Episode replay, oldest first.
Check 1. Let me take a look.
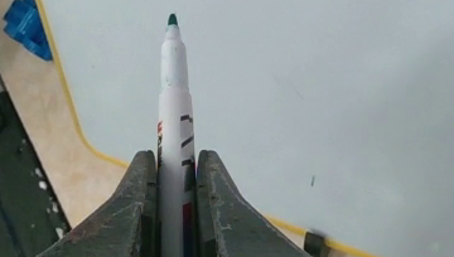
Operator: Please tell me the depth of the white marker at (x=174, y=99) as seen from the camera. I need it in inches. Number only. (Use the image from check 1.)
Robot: 5.9
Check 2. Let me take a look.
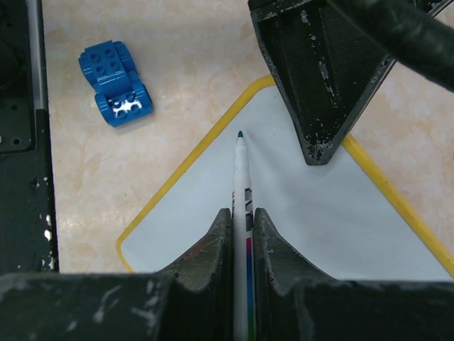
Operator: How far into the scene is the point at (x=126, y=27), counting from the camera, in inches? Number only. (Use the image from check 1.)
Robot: 15.7
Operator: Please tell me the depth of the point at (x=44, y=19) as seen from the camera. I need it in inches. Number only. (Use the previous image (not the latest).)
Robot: 17.7
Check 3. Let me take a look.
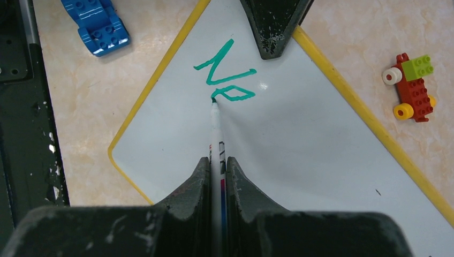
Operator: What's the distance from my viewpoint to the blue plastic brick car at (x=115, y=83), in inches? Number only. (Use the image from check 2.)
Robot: 14.2
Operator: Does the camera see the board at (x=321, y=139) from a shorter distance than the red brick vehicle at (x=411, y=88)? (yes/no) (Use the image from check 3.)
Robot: yes
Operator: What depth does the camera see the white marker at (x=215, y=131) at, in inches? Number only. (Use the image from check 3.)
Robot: 6.1
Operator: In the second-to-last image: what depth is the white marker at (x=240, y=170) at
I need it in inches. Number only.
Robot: 6.1
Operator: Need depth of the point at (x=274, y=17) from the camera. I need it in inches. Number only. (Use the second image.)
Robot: 5.0
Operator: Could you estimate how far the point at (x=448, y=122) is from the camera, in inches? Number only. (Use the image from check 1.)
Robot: 11.6
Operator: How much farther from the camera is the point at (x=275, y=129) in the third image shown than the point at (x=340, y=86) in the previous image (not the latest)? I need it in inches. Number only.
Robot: 1.4
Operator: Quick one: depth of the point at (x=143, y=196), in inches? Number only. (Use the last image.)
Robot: 12.6
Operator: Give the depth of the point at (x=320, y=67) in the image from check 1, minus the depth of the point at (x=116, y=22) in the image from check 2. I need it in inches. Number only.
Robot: -3.1
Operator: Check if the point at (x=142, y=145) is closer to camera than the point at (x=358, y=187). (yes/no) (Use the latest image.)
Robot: no
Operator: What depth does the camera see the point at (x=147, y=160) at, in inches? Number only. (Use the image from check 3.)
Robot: 10.5
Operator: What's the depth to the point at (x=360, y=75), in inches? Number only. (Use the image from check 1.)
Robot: 12.2
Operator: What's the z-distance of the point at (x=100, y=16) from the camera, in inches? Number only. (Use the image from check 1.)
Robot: 16.2
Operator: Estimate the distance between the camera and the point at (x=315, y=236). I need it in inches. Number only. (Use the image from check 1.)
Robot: 15.8
